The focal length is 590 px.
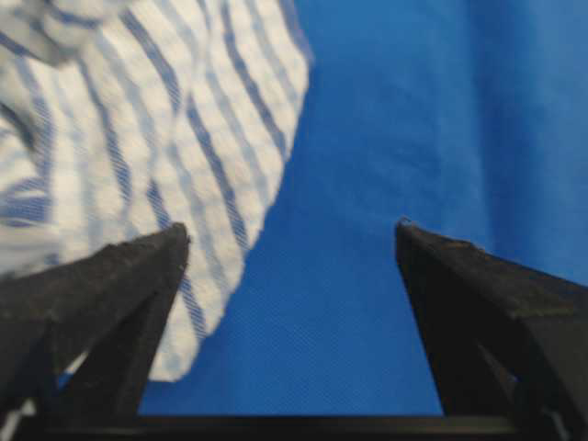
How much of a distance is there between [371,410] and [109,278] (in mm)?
138

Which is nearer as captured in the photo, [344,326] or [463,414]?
[463,414]

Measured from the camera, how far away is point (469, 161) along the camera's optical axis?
0.244 metres

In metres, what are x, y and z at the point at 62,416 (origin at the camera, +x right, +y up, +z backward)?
(-0.037, -0.034, -0.098)

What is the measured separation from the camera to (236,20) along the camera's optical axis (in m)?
0.248

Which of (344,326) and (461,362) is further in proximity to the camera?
(344,326)

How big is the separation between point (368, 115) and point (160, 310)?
13.7cm

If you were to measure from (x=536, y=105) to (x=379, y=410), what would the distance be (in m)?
0.140

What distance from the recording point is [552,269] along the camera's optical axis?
23.0cm

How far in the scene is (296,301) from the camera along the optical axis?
0.750 feet

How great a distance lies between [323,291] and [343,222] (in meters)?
0.029

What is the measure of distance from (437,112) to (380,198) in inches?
1.80

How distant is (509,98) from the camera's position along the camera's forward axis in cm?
24.6

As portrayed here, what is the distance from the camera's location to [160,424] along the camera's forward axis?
9.0 cm

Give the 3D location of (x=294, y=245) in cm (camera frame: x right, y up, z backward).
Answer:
(0.4, -1.2, -23.4)

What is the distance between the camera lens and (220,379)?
0.224 meters

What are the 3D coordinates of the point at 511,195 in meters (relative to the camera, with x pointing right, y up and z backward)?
(0.094, 0.009, -0.240)

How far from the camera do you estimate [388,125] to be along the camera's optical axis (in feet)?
0.804

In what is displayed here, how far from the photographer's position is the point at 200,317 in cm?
22.6

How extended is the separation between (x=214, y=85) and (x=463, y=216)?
0.381 ft
